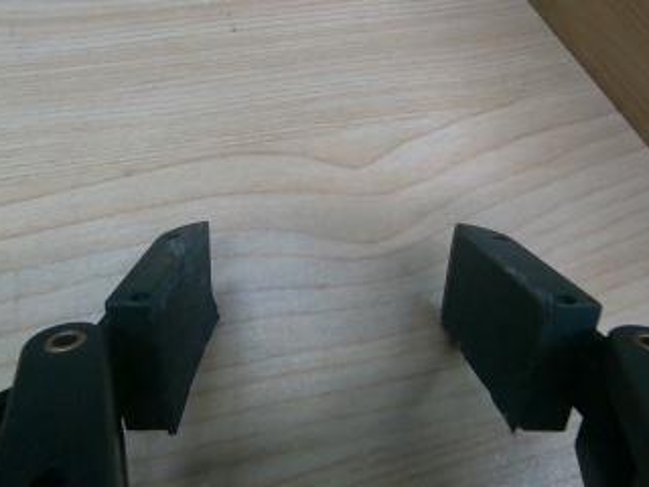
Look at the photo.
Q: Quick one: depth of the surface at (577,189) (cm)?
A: 13.0
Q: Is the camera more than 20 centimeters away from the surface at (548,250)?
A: no
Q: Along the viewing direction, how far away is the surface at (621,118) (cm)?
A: 14.4
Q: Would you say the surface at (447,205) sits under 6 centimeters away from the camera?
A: no
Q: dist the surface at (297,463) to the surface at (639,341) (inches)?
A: 2.5
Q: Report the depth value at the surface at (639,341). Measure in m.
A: 0.064
